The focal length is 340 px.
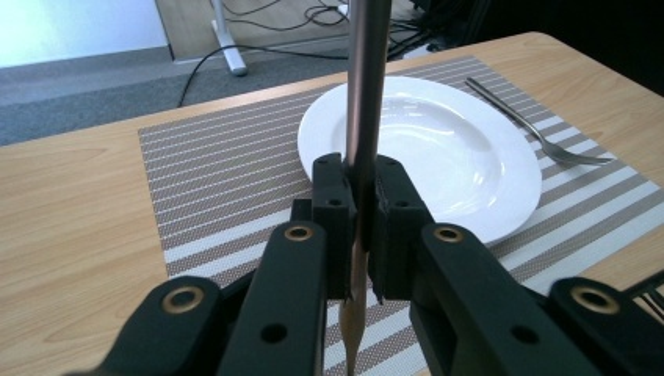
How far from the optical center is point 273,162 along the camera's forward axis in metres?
0.321

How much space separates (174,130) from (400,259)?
1.051 feet

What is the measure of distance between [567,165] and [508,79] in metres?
0.161

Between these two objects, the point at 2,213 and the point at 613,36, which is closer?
the point at 2,213

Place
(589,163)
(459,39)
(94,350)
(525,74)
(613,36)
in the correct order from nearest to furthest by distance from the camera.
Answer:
(94,350), (589,163), (525,74), (613,36), (459,39)

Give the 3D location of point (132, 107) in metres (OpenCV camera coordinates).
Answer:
(-0.795, -0.322, 1.344)

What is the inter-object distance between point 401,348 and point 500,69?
0.409 metres

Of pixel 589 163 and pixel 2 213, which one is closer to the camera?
pixel 2 213

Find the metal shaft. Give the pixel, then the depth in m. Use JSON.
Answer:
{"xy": [367, 93], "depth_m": 0.084}

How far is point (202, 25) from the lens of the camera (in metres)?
1.822

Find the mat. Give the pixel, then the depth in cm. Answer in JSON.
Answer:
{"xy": [212, 179], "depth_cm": 30.2}

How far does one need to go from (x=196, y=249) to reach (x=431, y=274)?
227 millimetres

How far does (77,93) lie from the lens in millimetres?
1374

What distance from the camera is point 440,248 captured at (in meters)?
0.070

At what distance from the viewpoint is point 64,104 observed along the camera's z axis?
1328 mm

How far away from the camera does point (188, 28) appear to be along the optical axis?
1.787 meters

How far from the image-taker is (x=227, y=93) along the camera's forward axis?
1447 mm

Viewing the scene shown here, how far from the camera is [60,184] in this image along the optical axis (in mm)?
288

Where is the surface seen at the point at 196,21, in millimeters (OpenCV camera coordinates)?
(-744, -917, 1853)
